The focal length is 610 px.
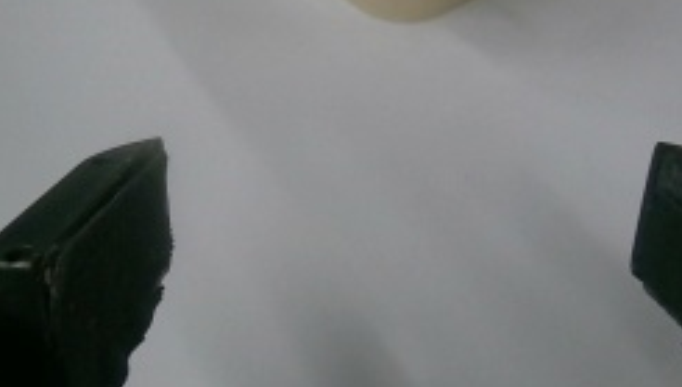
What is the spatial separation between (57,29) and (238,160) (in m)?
0.120

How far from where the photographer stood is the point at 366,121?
21.7cm

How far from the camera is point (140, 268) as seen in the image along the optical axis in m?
0.080

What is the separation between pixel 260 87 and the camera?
23.1 centimetres

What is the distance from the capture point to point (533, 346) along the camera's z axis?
0.167 metres

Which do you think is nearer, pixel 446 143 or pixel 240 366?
pixel 240 366

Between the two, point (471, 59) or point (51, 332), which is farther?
point (471, 59)

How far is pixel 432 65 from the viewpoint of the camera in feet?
0.752

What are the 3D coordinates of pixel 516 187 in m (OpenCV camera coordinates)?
(0.056, -0.002, 0.195)

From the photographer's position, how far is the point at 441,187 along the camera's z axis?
0.198m

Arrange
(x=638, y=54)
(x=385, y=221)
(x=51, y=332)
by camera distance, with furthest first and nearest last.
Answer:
(x=638, y=54), (x=385, y=221), (x=51, y=332)

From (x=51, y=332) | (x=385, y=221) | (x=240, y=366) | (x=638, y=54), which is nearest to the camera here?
(x=51, y=332)

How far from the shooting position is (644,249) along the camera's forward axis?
0.295 ft

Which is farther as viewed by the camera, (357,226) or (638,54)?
(638,54)

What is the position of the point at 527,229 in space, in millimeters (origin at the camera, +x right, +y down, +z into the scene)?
(57, 11, 187)

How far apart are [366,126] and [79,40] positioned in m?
0.137

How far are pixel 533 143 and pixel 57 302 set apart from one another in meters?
0.173

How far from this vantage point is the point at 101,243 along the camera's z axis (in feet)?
0.229

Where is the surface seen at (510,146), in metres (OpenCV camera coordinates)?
(0.058, -0.016, 0.205)

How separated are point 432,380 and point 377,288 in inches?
1.20

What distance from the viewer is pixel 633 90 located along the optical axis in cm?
21.2

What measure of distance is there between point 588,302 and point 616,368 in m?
0.019

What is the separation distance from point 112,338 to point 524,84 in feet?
0.599
